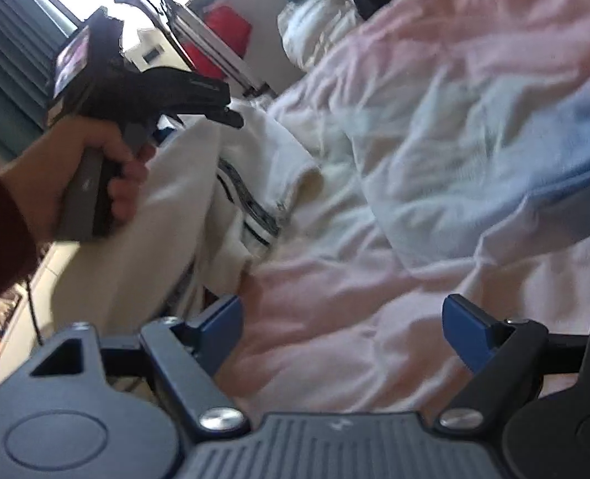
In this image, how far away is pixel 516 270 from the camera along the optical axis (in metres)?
0.182

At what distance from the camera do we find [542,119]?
0.777 feet

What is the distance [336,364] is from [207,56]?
1311mm

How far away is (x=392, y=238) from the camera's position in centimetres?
27.9

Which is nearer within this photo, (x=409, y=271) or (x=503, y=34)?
(x=409, y=271)

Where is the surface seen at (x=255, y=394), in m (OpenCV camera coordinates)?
(-0.030, 0.110, 0.279)

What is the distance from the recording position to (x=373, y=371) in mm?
216

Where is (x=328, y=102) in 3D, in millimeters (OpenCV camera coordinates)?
(37, -159, 458)

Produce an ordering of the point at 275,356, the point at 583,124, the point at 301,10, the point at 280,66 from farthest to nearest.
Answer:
1. the point at 280,66
2. the point at 301,10
3. the point at 275,356
4. the point at 583,124

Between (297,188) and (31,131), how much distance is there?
1933 millimetres

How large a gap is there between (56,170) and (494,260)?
0.978 ft

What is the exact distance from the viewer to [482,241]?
0.657 feet

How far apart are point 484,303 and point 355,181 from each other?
0.194m

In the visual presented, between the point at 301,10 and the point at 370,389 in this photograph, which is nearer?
the point at 370,389

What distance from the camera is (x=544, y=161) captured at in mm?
214

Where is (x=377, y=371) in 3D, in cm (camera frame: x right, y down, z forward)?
(4.4, 7.3, 21.3)

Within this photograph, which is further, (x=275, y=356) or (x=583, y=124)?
(x=275, y=356)

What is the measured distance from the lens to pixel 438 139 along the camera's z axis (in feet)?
1.002

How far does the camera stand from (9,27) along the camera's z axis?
53.74 inches

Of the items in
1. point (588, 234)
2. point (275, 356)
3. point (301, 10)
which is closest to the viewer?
point (588, 234)

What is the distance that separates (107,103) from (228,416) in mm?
292

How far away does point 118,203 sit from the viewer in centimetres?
30.0
